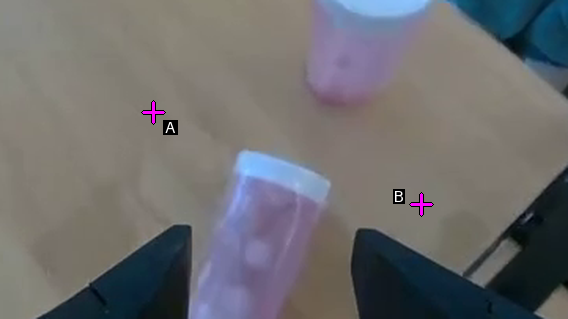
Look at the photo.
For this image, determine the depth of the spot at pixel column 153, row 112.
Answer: Around 0.160 m.
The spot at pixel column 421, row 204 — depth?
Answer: I'd estimate 0.156 m.
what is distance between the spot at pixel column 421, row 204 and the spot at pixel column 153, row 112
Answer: Roughly 0.087 m in a straight line.
